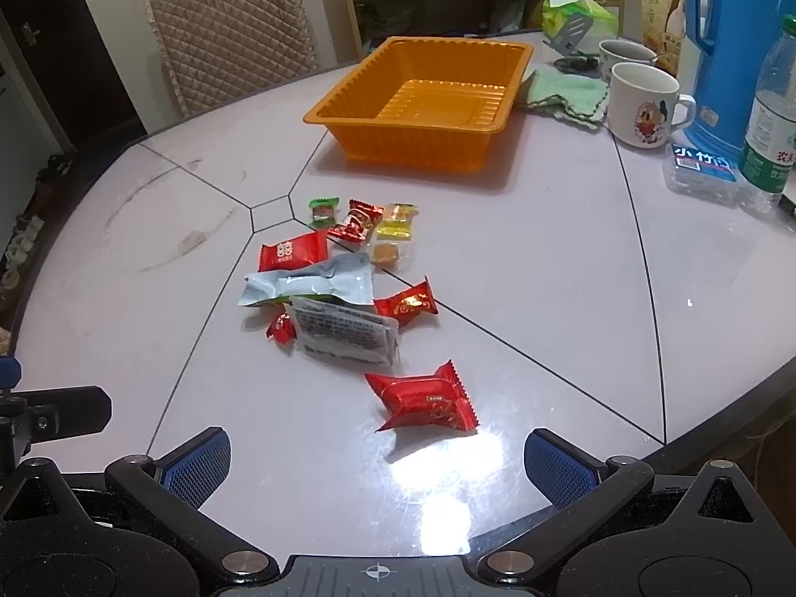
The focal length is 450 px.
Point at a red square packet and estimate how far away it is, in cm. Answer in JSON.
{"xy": [292, 251], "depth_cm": 38.1}
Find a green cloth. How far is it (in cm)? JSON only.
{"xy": [566, 93], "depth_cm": 48.7}
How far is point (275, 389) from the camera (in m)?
0.336
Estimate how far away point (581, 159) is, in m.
0.443
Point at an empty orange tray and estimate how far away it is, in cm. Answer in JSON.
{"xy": [421, 138], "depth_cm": 43.1}
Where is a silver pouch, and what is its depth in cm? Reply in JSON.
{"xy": [309, 283], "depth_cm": 36.1}
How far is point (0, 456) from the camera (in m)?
0.093
